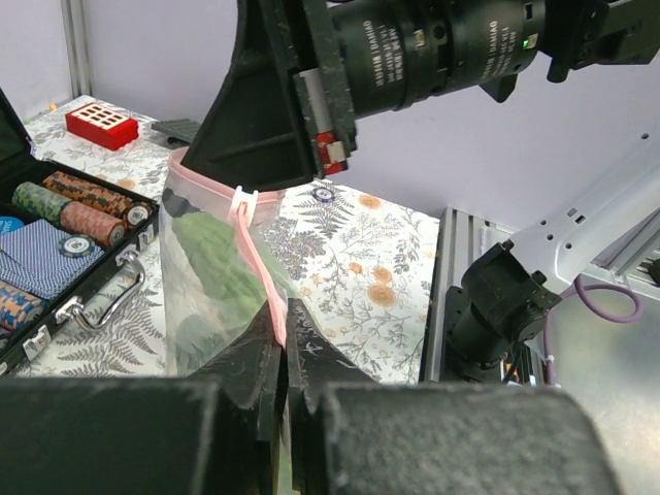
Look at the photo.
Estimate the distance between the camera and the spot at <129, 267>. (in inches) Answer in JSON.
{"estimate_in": 20.7}
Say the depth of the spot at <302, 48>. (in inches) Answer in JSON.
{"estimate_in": 8.1}
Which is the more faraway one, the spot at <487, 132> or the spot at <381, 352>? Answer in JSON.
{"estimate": "spot at <487, 132>"}
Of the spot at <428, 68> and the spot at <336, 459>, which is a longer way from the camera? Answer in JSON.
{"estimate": "spot at <428, 68>"}
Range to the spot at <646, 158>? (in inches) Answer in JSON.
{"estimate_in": 16.4}
